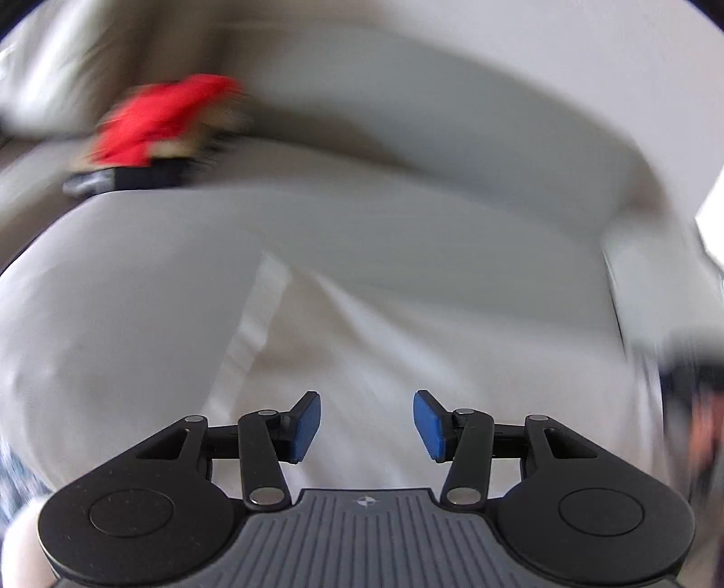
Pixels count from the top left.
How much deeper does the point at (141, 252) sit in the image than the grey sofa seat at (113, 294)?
49 millimetres
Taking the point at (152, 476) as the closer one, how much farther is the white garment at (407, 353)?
225 millimetres
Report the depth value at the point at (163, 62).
449 millimetres
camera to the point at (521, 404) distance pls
270 millimetres
